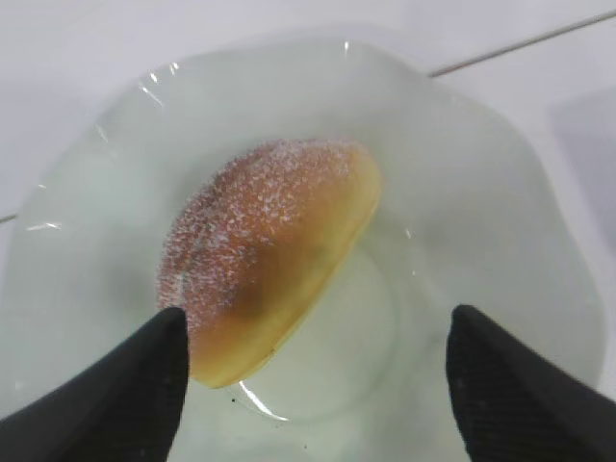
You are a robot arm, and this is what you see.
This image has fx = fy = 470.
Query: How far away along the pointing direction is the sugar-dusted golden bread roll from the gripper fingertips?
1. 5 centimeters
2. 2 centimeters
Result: 1. 5 centimeters
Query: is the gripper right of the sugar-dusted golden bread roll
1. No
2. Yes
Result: 2. Yes
